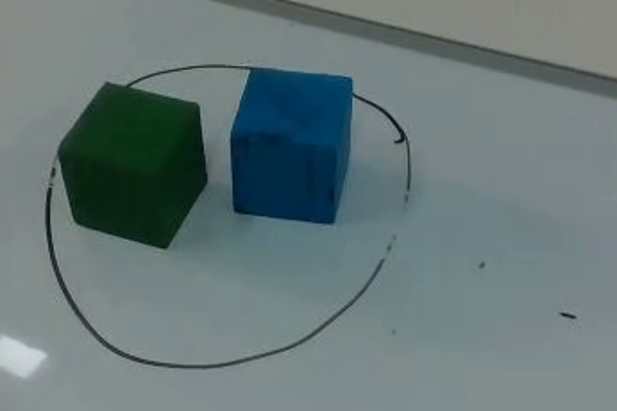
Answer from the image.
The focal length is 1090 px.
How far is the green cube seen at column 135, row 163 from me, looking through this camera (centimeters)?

I'd estimate 47.3 centimeters.

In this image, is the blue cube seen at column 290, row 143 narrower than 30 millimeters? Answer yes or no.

No

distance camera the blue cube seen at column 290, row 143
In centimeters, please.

47.3 centimeters, roughly.

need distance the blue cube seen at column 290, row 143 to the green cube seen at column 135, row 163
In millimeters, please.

Around 68 millimeters, point to point.

